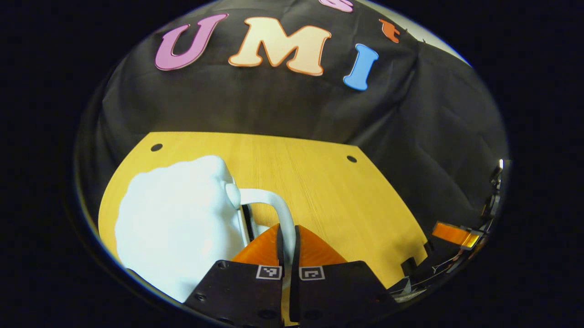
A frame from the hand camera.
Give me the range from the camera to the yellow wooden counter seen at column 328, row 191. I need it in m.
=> 0.438 m
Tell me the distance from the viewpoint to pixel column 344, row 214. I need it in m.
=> 0.374 m
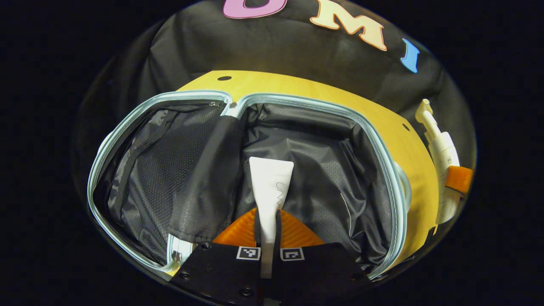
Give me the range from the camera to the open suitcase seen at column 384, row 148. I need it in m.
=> 0.155 m
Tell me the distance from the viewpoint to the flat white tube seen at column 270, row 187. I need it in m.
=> 0.146 m
